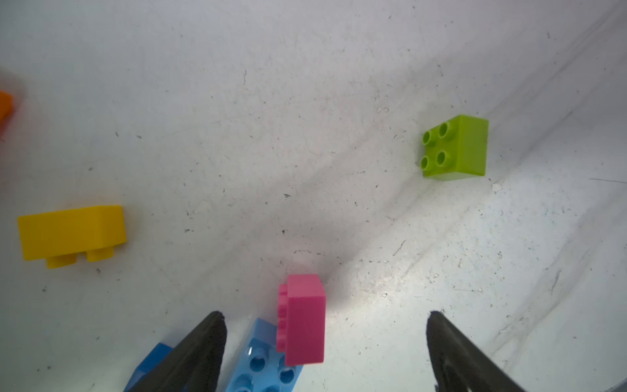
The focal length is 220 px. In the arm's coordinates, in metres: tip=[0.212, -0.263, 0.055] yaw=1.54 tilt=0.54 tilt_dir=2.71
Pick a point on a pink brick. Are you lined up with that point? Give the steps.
Pink brick: pixel (301, 306)
Going straight down, the gripper lands at: (319, 308)
Gap right in the image ~ -0.008 m
Gap up in the image ~ 0.002 m
Image right, in the arm's axes = (cos(yaw), sin(yaw)) = (cos(1.54), sin(1.54)) = (0.031, 1.000)
Image up, in the arm's axes = (-sin(yaw), cos(yaw)) = (-1.000, 0.031)
Move = gap right * image right + gap up * image up = -0.008 * (0.031, 1.000) + 0.002 * (-1.000, 0.031) = (-0.002, -0.008) m
Target = tip + move = (0.212, -0.263) + (-0.002, -0.008) = (0.210, -0.271) m
Length of the move = sqrt((-0.002)**2 + (-0.008)**2) = 0.008 m
Lined up (within 0.02 m)? 0.008 < 0.02, so yes
